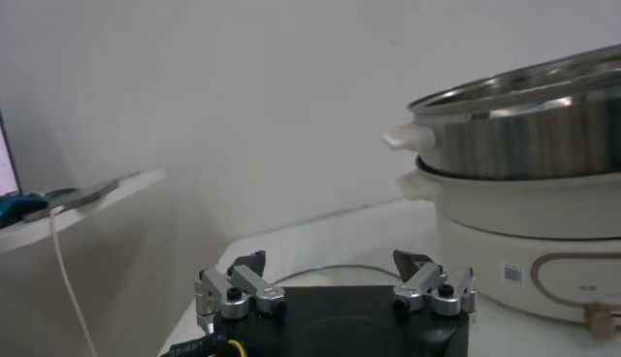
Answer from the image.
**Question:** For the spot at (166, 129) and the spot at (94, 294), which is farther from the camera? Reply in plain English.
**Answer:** The more distant is the spot at (94, 294).

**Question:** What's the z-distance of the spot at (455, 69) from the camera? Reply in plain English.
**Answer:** The spot at (455, 69) sits about 25.2 inches away.

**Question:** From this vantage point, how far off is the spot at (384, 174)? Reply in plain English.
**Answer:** Approximately 27.6 inches.

